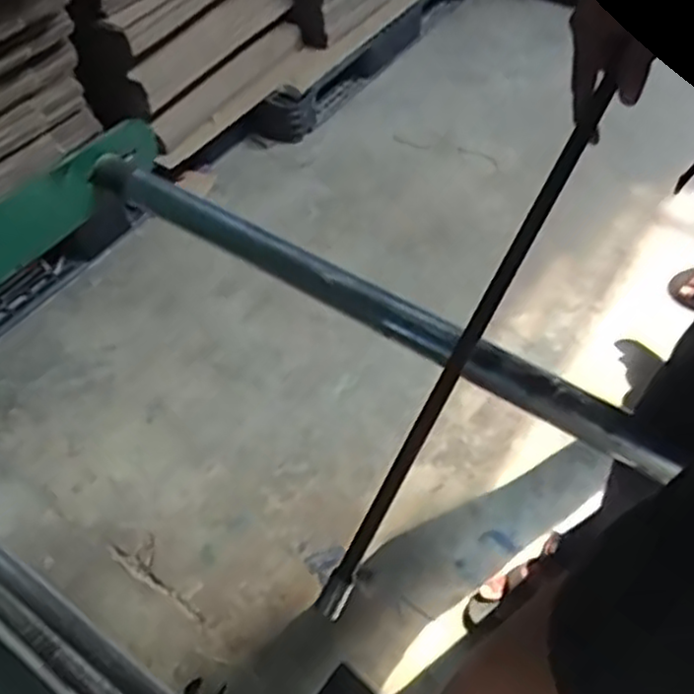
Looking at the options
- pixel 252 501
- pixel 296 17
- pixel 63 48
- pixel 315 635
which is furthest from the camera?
pixel 296 17

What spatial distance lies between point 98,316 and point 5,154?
1.433 ft

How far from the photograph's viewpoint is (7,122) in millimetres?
1694

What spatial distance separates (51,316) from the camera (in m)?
1.801

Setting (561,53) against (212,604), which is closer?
(212,604)

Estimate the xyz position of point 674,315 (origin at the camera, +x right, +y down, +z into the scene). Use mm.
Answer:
(740, -70, 1643)

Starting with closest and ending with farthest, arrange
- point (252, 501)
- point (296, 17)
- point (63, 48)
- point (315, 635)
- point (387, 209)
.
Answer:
point (315, 635)
point (252, 501)
point (63, 48)
point (387, 209)
point (296, 17)

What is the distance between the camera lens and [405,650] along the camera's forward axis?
4.140 ft

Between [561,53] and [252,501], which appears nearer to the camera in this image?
[252,501]

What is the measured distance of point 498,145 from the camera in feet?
7.298

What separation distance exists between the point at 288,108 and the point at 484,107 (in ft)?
2.089

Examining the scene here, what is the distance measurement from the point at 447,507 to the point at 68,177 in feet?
2.991

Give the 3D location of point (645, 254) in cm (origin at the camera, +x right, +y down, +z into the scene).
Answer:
(71.2, -22.0, 173.8)

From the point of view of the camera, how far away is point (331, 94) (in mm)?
2381

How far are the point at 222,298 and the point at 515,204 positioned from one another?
905 millimetres

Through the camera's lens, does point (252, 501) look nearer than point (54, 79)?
Yes

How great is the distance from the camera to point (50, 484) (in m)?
1.476

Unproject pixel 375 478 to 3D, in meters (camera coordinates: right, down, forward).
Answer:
(0.056, 0.260, 1.440)

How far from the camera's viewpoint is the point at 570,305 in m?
1.815

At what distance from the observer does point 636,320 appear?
167.8 centimetres

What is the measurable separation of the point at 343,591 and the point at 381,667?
2.366ft

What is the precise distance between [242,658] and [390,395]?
0.602m

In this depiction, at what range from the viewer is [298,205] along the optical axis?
2087 millimetres
